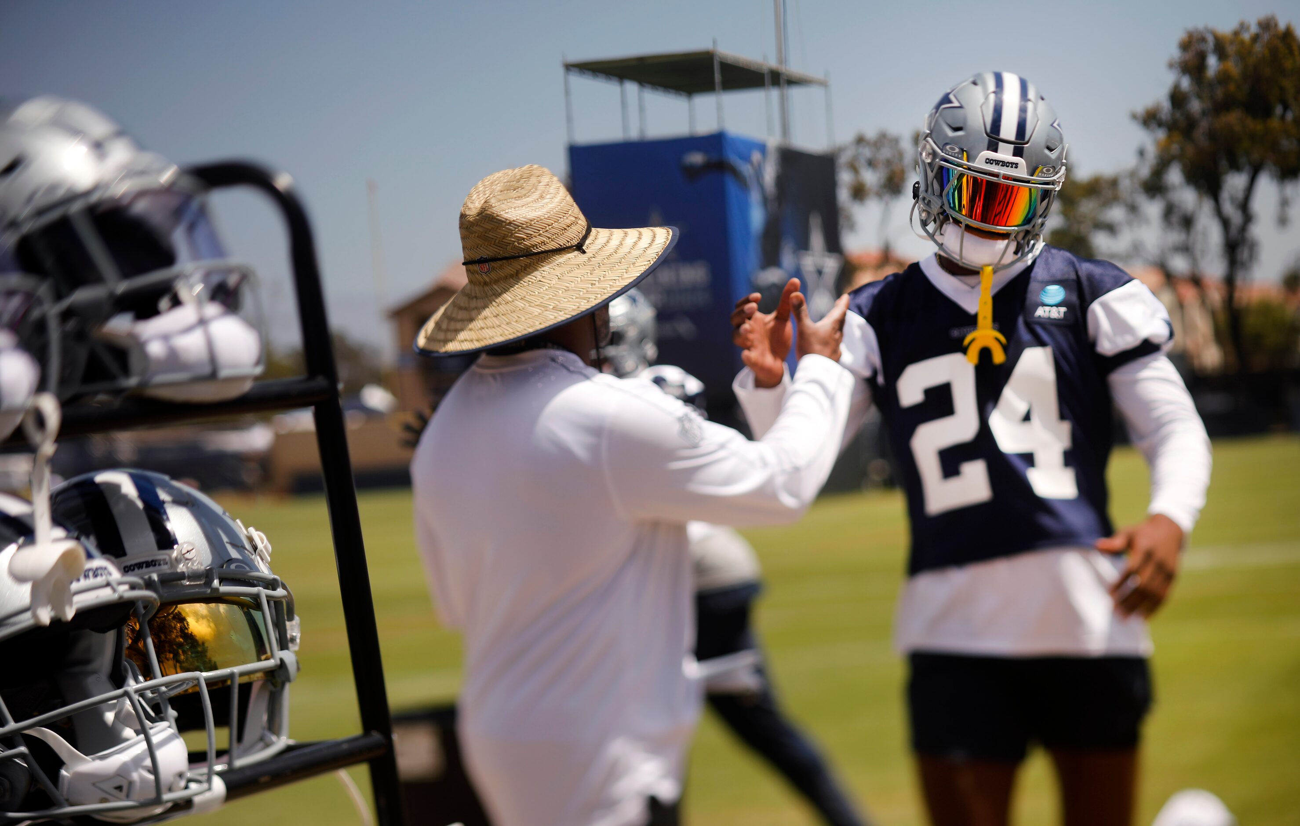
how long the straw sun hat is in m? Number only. 0.35
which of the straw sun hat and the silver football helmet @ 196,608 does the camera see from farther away straw sun hat
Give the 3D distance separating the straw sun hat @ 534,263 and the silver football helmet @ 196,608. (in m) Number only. 0.67
